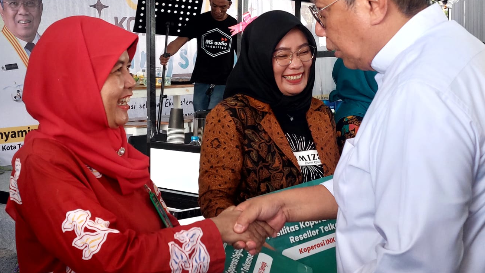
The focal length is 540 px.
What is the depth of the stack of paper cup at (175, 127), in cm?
446.5
